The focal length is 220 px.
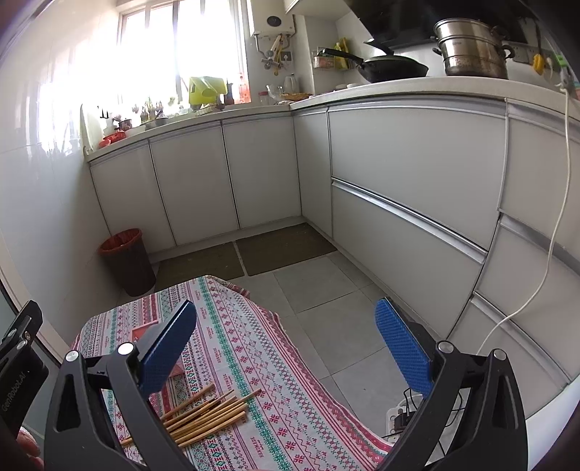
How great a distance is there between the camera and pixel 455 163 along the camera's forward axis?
0.385 metres

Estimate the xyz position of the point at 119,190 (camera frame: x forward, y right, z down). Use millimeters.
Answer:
(968, -926, -273)

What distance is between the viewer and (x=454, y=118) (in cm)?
33.7

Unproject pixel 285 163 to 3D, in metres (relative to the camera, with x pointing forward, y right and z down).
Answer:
(1.257, -0.004, -0.448)

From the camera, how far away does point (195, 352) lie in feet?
1.363

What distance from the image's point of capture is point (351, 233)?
942mm

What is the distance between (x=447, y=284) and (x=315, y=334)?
47.2 centimetres

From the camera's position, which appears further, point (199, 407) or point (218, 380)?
point (218, 380)

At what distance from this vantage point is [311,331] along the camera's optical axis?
0.751 m

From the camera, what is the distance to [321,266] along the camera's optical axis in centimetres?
108.8

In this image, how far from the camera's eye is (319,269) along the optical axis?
1070mm

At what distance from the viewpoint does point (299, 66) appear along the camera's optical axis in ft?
4.439

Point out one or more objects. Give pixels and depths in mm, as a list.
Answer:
- chopsticks [203,417]: 278 mm
- power strip [391,416]: 400 mm

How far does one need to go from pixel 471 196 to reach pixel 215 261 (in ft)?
3.913

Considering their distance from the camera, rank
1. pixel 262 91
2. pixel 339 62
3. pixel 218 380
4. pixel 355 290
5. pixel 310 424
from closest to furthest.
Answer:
1. pixel 310 424
2. pixel 218 380
3. pixel 355 290
4. pixel 339 62
5. pixel 262 91

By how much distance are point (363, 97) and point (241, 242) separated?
1057 millimetres

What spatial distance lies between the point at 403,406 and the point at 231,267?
1007 millimetres

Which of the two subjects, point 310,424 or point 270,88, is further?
point 270,88
